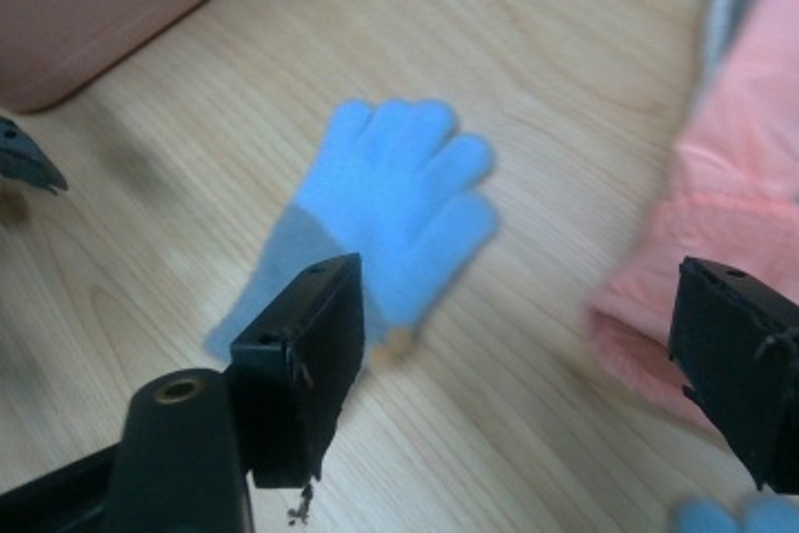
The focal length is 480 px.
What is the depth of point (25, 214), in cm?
21.6
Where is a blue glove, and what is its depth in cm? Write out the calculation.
Pixel: (387, 205)
Endpoints: (289, 206), (440, 291)
Apparent size = sqrt((440 - 289)^2 + (291 - 206)^2) = 173 px
True size: about 7.2 cm
Depth = focal length * true size / apparent size = 480 * 7.2 / 173 = 20.0 cm
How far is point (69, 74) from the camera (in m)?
0.228
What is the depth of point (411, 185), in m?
0.196
